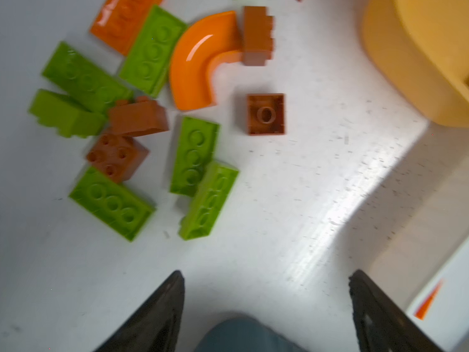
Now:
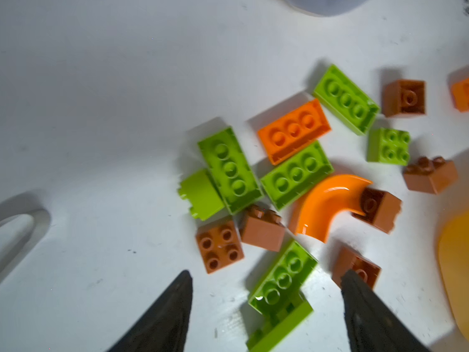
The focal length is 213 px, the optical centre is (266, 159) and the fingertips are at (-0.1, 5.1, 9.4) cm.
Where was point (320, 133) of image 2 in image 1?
out of view
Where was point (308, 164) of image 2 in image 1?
[163, 35]
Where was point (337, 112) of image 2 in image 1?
out of view
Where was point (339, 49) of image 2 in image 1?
out of view
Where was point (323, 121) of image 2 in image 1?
out of view
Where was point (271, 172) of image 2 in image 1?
[125, 64]
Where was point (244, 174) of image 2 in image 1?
[104, 81]
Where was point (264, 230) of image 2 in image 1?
[128, 113]
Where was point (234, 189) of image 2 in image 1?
[102, 99]
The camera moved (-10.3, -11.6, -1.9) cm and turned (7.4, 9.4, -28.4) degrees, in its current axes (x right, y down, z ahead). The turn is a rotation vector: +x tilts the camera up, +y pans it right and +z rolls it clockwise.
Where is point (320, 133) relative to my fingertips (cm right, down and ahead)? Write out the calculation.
Same point in image 1: out of view, so can't triangulate
Depth by eye ≈ 19.6 cm
Right of the camera ≈ 4.9 cm
Down from the camera ≈ -2.2 cm
Offset = (right, down, depth) − fingertips = (4.9, -2.2, 19.6) − (-0.1, 5.1, 9.4) = (5.0, -7.3, 10.2) cm
Between the fingers? no
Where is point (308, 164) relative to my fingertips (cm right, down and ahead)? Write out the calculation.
Same point in image 1: (163, 35)
Lens distortion: small
Without the rotation = (163, 35) rotated by (-7.4, -9.4, 28.4) degrees = (195, 21)
Disparity in y = 21 − 164 = -143 px
Pixels from centre = 21 − 159 = -138 px
Depth = (focal length × move down − pixels from centre × move ahead) / disparity = (213 × (-11.6) − (-138) × (-1.9)) / (-143) = (-2470.8 − 262.2) / (-143) = -2733 / (-143) = 19.1 cm
Right of the camera = (x − centre x) × depth / focal length = (308 − 266) × 19.1 / 213 = 3.8 cm
Down from the camera = (y − centre y) × depth / focal length = (164 − 159) × 19.1 / 213 = 0.4 cm
Offset = (right, down, depth) − fingertips = (3.8, 0.4, 19.1) − (-0.1, 5.1, 9.4) = (3.9, -4.7, 9.7) cm
Between the fingers? no
